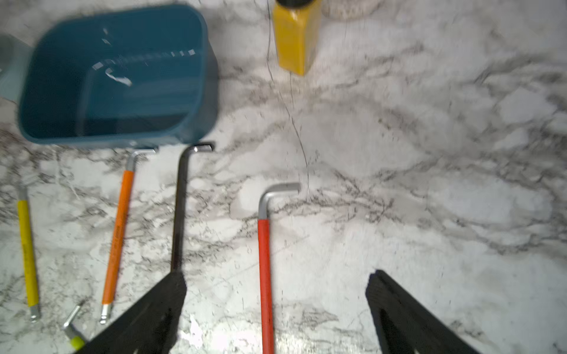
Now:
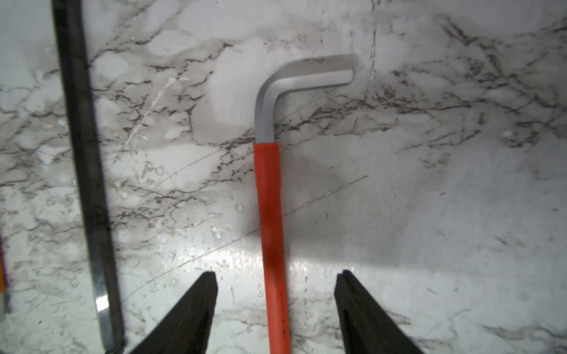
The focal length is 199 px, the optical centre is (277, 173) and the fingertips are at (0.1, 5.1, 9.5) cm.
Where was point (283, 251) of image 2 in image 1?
[270, 274]
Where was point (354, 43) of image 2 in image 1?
[300, 178]
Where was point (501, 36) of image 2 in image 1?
[356, 177]
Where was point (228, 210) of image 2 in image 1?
[244, 252]
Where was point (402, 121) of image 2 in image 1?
[322, 210]
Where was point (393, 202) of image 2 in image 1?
[322, 248]
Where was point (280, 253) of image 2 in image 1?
[268, 274]
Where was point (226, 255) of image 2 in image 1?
[240, 278]
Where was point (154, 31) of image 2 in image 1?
[217, 170]
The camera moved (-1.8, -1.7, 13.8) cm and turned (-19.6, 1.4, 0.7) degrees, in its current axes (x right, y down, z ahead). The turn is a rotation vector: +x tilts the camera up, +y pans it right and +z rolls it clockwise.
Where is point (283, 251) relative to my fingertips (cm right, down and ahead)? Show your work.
Match in image 1: (270, 274)
Lens distortion: small, but non-square pixels can throw off triangulation
Depth ~ 11.2 cm
Right of the camera ~ 0.3 cm
Down from the camera ~ 4.1 cm
Offset = (right, down, depth) - fingertips = (0.3, 4.1, 11.2) - (0.1, 5.1, 9.5) = (0.2, -1.0, 1.7) cm
Between the fingers? no
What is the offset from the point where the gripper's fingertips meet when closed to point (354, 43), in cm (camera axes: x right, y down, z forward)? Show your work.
Match in image 1: (300, 178)
Lens distortion: small, but non-square pixels can throw off triangulation
Depth ~ 10.4 cm
Right of the camera ~ 4.0 cm
Down from the camera ~ -6.4 cm
Offset = (right, down, depth) - fingertips = (4.0, -6.4, 10.4) - (0.1, 5.1, 9.5) = (3.9, -11.5, 0.9) cm
Between the fingers? no
